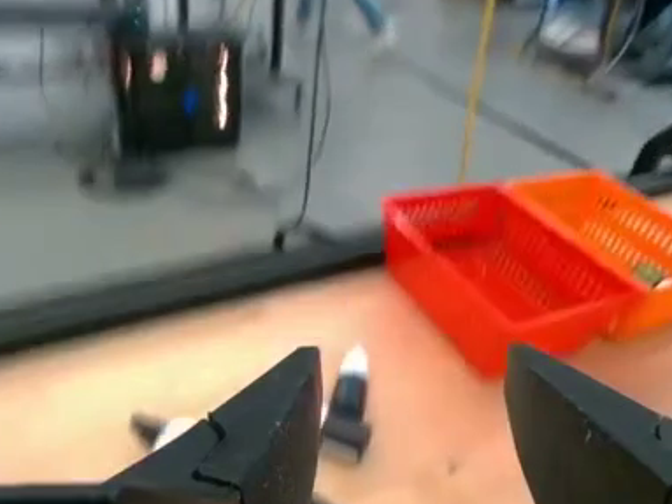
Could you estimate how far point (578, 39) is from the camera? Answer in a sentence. In this image, the depth of point (578, 39) is roughly 4.0 meters.
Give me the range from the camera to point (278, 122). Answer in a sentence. The depth of point (278, 122) is 2.8 meters.
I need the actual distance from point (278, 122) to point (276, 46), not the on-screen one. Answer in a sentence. The distance separating point (278, 122) and point (276, 46) is roughly 0.5 meters.
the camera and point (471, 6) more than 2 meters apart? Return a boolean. True
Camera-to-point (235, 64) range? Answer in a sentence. Along the camera's viewing axis, point (235, 64) is 2.3 meters out.
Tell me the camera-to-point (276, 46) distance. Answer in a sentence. Point (276, 46) is at a depth of 3.0 meters.
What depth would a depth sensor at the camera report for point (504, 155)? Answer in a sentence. The z-distance from the camera to point (504, 155) is 2.8 meters.
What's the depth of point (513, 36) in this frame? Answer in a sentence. Relative to the camera, point (513, 36) sits at a depth of 4.6 meters.
